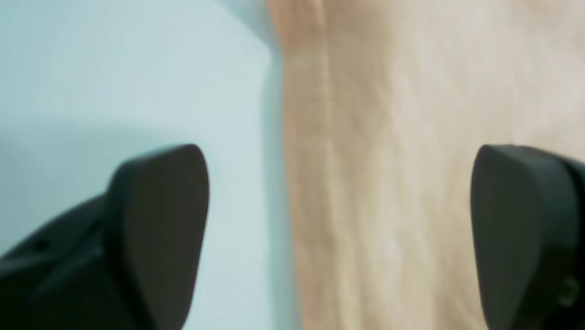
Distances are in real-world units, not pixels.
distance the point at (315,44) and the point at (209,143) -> 0.059 meters
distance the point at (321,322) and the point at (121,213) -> 0.124 meters
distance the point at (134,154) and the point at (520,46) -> 0.163 meters
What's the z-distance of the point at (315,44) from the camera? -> 0.190 meters
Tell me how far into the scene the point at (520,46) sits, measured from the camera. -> 0.178 meters
